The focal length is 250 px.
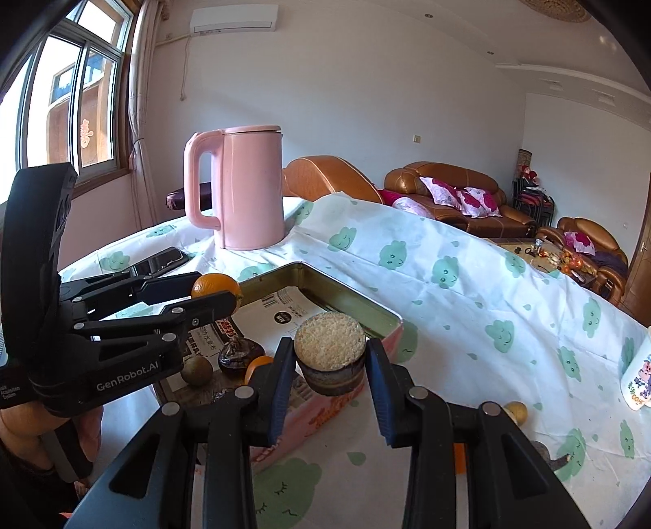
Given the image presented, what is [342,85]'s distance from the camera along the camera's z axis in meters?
1.91

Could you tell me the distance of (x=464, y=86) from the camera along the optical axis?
218.6cm

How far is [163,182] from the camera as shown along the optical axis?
1804mm

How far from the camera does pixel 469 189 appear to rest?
249.6 cm

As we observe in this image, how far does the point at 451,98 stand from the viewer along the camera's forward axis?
225.6 centimetres

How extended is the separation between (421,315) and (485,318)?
100 millimetres

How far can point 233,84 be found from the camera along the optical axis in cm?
159.4

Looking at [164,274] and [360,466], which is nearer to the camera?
[360,466]

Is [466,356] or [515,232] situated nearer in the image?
[466,356]

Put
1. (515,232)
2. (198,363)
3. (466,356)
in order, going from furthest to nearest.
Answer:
(515,232) > (466,356) > (198,363)

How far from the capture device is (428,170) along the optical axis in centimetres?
243.2

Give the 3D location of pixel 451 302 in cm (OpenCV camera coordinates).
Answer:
(16.6, 3.0, 31.0)

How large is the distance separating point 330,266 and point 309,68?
242.5cm

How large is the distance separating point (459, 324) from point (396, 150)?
2712 millimetres

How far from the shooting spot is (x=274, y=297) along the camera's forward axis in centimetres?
28.7

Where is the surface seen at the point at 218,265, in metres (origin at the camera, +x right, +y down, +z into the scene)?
(-0.172, -0.024, 0.362)

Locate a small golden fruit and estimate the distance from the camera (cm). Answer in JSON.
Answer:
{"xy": [515, 411], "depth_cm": 14.5}

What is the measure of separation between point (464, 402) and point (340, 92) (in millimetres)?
2638

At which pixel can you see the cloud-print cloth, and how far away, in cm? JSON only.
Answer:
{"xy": [447, 285], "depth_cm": 34.6}
